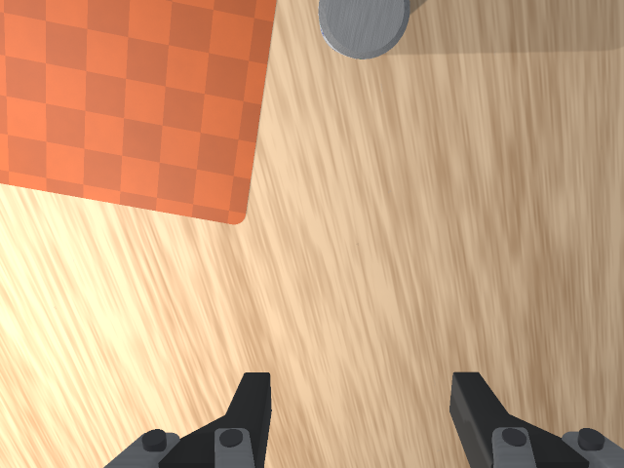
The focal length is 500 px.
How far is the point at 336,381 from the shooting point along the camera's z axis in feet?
1.76

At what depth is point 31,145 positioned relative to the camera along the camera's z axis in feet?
1.49

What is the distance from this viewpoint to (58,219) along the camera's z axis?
47.8cm

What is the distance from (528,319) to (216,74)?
381 mm

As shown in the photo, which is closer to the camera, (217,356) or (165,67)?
(165,67)

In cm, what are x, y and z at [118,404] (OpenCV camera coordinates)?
(-21.1, 18.6, 55.1)

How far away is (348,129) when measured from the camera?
17.42 inches

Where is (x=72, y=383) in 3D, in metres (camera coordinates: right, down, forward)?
(-0.257, 0.161, 0.543)

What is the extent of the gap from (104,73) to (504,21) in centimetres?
33.6

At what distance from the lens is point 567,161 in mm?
449

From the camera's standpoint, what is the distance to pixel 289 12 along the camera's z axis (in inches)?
16.16

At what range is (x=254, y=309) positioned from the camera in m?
0.51

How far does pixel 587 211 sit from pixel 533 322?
123 millimetres

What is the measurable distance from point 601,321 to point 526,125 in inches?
8.73

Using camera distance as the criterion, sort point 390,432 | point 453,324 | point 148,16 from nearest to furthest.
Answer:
point 148,16 < point 453,324 < point 390,432

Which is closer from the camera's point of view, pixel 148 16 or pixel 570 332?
pixel 148 16

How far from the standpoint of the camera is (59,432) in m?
0.57
